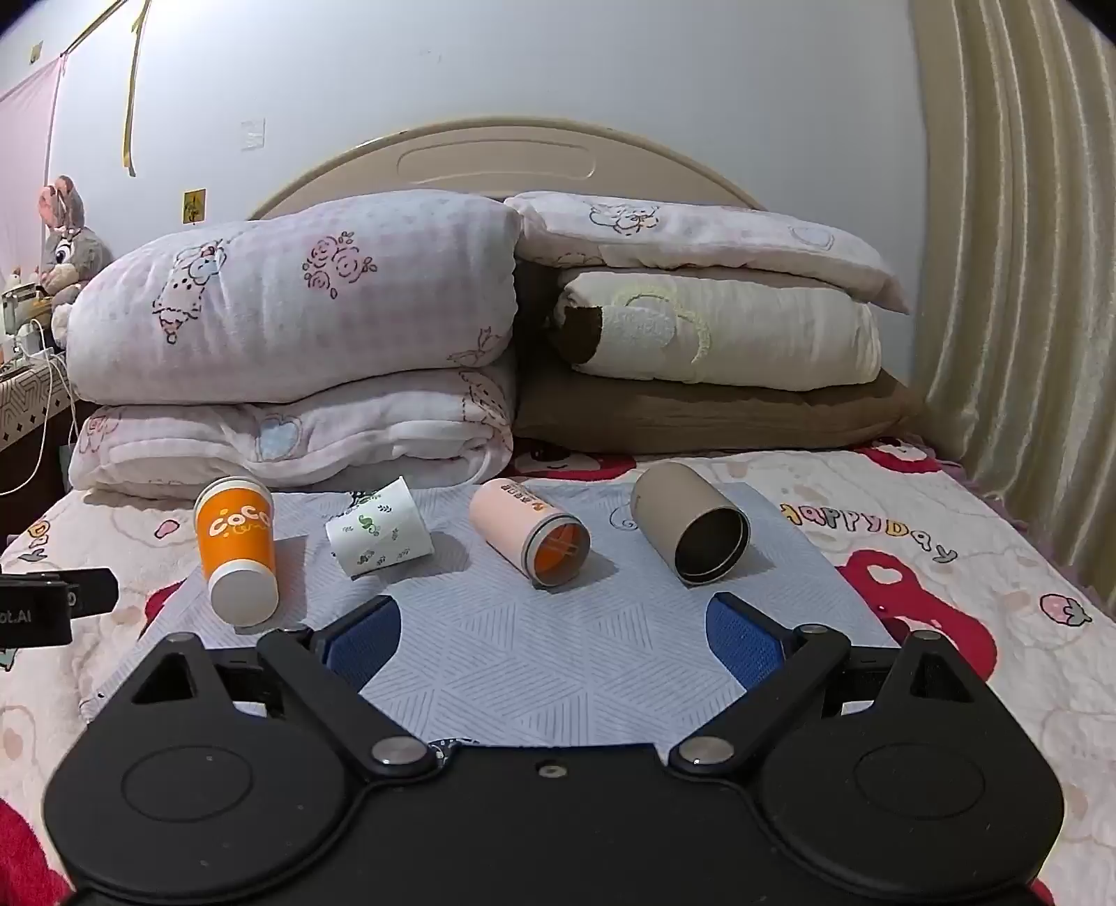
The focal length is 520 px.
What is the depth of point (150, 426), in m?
0.520
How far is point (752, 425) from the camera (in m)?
0.706
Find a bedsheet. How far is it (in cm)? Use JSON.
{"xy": [941, 557], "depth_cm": 48.6}
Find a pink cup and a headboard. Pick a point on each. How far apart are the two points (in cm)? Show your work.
Pink cup: pixel (526, 533), depth ≈ 41.8 cm
Headboard: pixel (488, 157), depth ≈ 91.4 cm
Difference across the image ≈ 72.1 cm
Depth difference = 91.4 - 41.8 = 49.6 cm
Distance = √(difference across the image² + depth difference²) = √(72.1² + 49.6²) = 87.5 cm
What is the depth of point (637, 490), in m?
0.483
